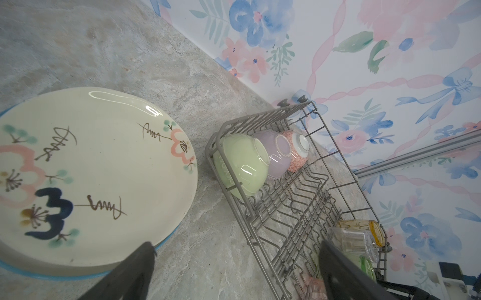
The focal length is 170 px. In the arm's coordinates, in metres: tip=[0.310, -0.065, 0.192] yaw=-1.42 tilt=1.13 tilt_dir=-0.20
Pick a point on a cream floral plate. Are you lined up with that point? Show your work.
Cream floral plate: at (86, 169)
Spot straight below the gripper: (153, 259)
Offset right in the image ≈ -0.098 m
Offset up in the image ≈ 0.082 m
Image right, in the arm's axes = (cos(yaw), sin(yaw)) = (cos(-1.42), sin(-1.42)) = (0.150, -0.989)
Image up, in the arm's axes = (-sin(yaw), cos(yaw)) = (0.989, 0.150)
Move = offset right × image right + offset up × image up = -0.098 × (0.150, -0.989) + 0.082 × (0.989, 0.150) = (0.066, 0.109) m
Target = tip + move = (0.310, -0.065) + (0.066, 0.109) = (0.376, 0.044) m
Length of the move = √(0.066² + 0.109²) = 0.127 m
Lined up (within 0.02 m)? 0.127 ≥ 0.02, so no
